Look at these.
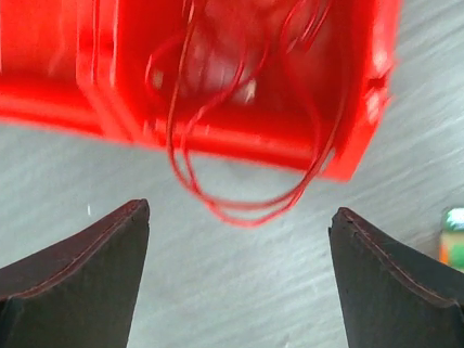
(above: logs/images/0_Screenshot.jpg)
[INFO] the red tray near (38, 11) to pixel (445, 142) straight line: 26 centimeters.
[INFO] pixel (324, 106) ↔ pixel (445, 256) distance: 11 centimeters.
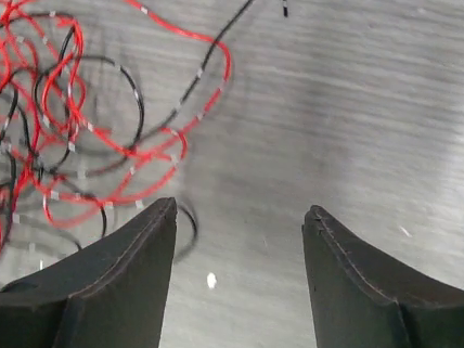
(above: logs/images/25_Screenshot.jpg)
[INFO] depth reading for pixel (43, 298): 7 centimeters.
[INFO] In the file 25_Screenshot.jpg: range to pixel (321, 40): 15 centimeters.
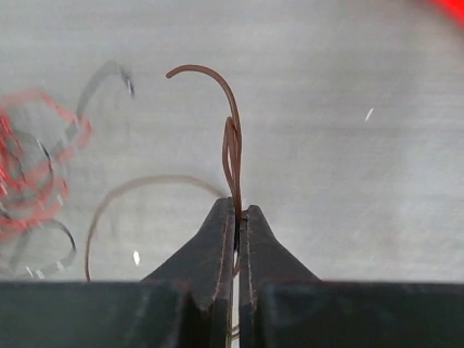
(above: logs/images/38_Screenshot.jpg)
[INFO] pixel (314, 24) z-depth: 25 centimeters.
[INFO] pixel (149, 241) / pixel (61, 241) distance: 6 centimeters.
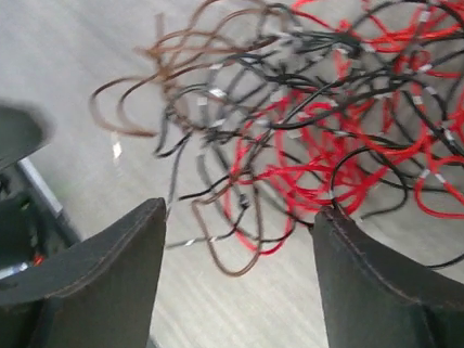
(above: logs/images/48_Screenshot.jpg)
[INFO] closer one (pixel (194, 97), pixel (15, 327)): Pixel (15, 327).
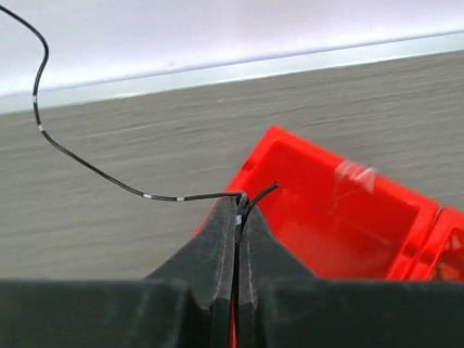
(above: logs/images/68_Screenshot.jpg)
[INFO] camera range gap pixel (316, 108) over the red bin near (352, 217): 8 centimeters.
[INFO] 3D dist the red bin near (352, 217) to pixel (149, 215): 17 centimeters.
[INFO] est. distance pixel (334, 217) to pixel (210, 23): 21 centimeters.
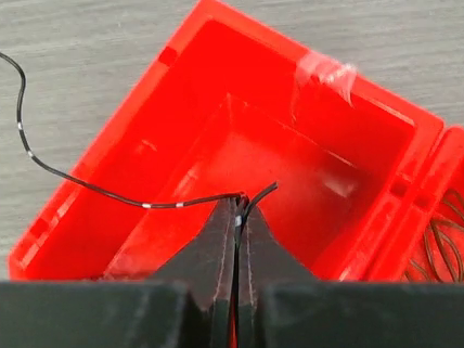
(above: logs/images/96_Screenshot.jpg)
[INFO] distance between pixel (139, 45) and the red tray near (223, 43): 10 centimeters.
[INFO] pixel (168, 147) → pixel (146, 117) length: 4 centimeters.
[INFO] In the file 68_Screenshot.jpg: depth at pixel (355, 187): 26 centimeters.
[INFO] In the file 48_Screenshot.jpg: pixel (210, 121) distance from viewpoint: 22 centimeters.
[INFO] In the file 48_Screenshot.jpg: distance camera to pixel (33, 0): 35 centimeters.
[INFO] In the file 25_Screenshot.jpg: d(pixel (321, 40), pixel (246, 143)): 5 centimeters.
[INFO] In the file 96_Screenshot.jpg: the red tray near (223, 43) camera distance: 19 centimeters.
